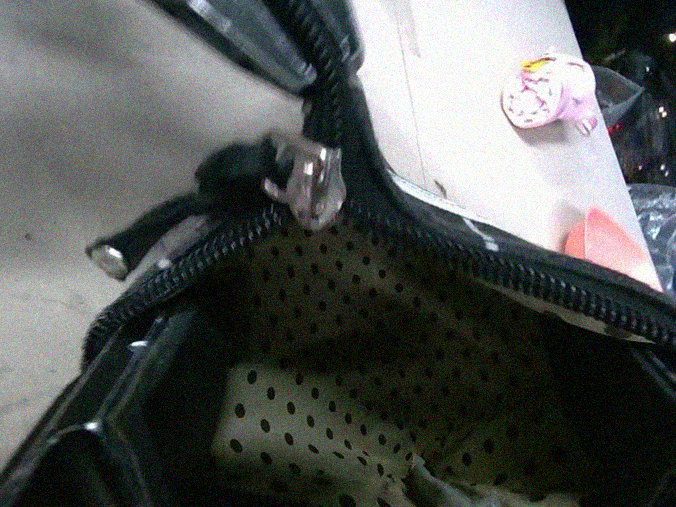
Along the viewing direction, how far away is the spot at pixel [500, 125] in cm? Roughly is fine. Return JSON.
{"value_cm": 35}
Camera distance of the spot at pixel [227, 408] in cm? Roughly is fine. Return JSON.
{"value_cm": 9}
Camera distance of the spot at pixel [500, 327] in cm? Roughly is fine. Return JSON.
{"value_cm": 9}
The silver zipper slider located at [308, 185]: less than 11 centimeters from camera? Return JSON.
{"value": true}
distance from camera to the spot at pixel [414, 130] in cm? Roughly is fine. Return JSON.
{"value_cm": 27}
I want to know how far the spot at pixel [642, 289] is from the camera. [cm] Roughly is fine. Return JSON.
{"value_cm": 6}
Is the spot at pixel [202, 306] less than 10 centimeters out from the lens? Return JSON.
{"value": true}
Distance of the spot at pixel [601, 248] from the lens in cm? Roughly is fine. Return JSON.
{"value_cm": 34}
